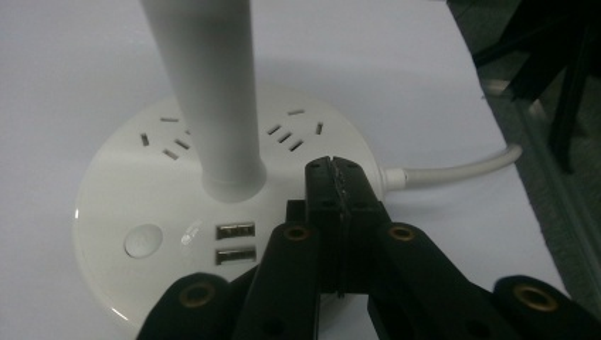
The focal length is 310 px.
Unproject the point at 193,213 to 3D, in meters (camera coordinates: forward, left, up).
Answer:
(0.111, 0.038, -0.016)

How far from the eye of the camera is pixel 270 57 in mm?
216

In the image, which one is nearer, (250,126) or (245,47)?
(245,47)

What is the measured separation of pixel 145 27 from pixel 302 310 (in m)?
0.25

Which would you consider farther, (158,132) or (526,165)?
(526,165)

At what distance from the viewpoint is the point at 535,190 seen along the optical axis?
943 millimetres

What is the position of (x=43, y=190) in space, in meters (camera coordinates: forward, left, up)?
(0.146, 0.122, -0.010)

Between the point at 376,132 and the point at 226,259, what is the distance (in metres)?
0.12

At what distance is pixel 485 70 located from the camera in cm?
125.9

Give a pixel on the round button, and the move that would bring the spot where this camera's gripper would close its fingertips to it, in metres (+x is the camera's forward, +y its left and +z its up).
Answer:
(145, 238), offset (-0.007, 0.062, -0.017)

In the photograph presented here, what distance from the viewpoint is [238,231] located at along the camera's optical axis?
0.11 m

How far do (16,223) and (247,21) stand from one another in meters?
0.14

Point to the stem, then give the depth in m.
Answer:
(213,91), 0.077 m

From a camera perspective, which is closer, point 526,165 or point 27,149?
point 27,149

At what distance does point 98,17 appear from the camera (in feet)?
0.76

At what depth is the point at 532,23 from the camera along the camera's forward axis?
107.1cm

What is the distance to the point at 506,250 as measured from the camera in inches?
5.59

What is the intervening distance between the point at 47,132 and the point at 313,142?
14.6cm

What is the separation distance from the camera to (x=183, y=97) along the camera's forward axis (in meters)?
0.08
